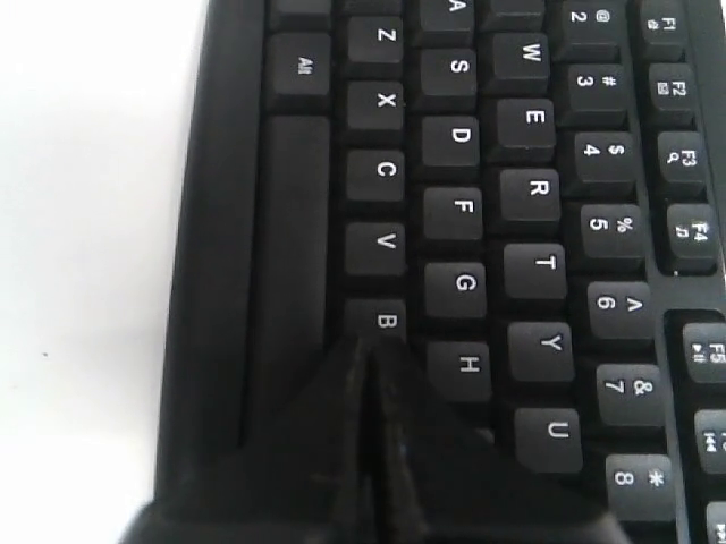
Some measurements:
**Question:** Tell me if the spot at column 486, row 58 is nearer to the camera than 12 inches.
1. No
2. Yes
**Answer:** 2. Yes

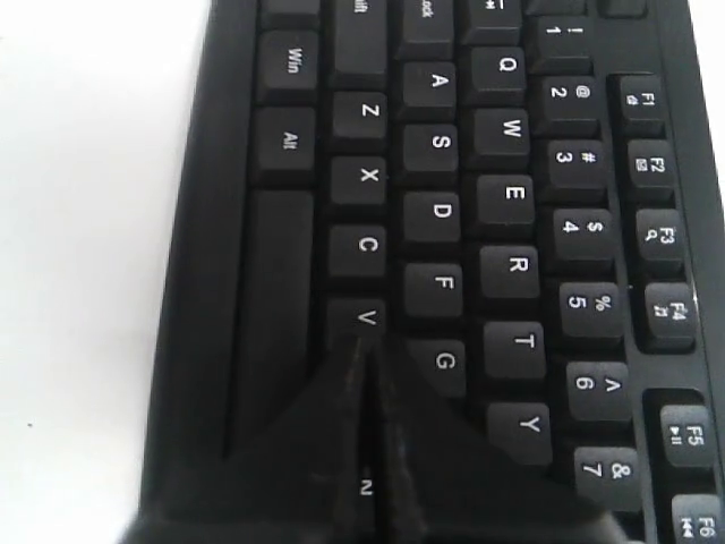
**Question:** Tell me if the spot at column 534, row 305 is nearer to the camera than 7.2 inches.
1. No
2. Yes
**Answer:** 2. Yes

